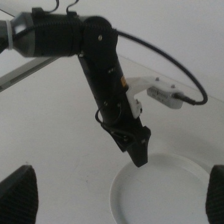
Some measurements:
gripper aim correction toward the bowl at (x=170, y=193) (mm; positive means right and down) = [+106, +234]
axial distance tip to the bowl at (x=170, y=193) (mm) = 323
